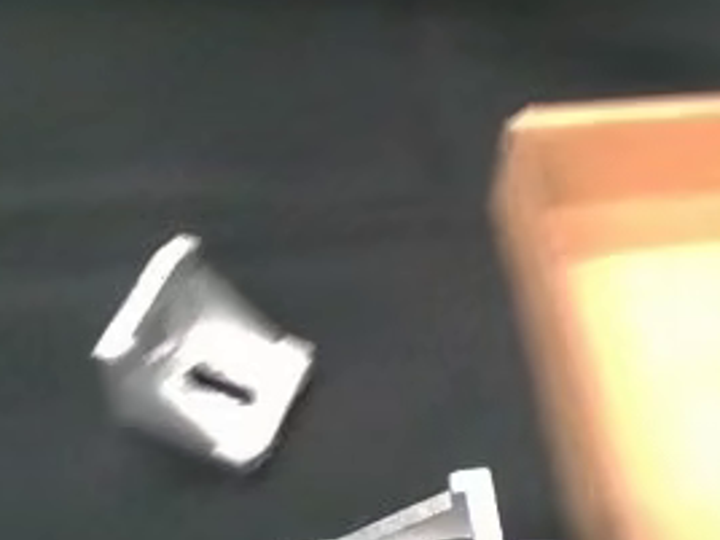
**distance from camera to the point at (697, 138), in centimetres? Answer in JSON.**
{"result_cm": 32.1}

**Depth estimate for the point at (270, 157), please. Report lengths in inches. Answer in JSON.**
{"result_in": 13.5}

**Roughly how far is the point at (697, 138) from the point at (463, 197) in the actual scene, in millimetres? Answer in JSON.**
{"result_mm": 75}

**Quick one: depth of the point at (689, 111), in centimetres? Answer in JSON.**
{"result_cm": 31.2}

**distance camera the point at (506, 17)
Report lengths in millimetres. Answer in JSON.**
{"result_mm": 385}

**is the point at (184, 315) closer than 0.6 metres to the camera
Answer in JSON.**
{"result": true}

